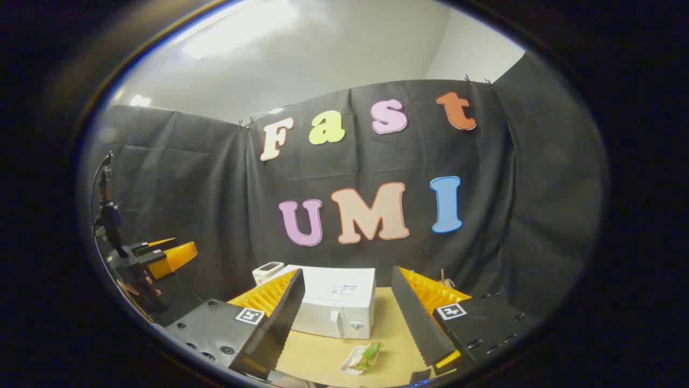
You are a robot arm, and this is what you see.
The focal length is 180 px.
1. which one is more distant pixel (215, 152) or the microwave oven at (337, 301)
pixel (215, 152)
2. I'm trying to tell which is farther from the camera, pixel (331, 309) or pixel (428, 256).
pixel (428, 256)
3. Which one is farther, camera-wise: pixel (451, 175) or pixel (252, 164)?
pixel (252, 164)
